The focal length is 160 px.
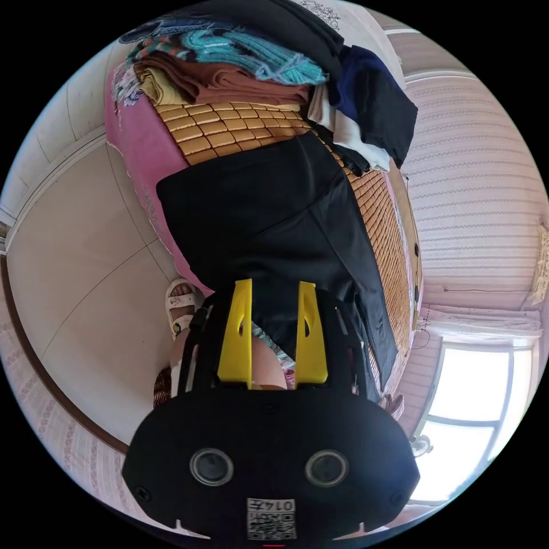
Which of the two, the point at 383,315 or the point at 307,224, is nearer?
the point at 307,224

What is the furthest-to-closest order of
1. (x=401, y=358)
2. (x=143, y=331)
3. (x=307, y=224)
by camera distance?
(x=401, y=358) > (x=143, y=331) > (x=307, y=224)

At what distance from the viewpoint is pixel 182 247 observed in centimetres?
17.3

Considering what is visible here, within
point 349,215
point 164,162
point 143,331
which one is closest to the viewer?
point 164,162

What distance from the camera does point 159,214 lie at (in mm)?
217

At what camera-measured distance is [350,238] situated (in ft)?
1.17

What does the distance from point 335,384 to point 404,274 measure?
1134 mm

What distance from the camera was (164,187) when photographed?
0.15 m

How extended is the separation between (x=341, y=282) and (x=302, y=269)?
0.344 feet

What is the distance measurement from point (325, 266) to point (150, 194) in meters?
0.34

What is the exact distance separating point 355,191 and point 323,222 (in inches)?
10.59

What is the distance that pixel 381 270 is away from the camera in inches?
21.74

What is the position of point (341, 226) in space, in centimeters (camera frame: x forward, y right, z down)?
(32.8, 14.2, -11.8)

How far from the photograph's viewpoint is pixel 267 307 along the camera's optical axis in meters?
0.24

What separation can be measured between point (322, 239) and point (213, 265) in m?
0.20

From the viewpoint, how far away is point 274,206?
230mm

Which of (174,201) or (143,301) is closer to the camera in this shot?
(174,201)

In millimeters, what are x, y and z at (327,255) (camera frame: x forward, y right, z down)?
(295, 97, -47)

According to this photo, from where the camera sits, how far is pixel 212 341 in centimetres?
7.4

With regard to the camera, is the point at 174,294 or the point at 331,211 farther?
the point at 174,294

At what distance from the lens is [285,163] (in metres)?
0.24

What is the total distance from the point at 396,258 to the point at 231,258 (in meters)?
0.86

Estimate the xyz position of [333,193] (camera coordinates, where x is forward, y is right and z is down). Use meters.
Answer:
(0.307, 0.123, -0.188)
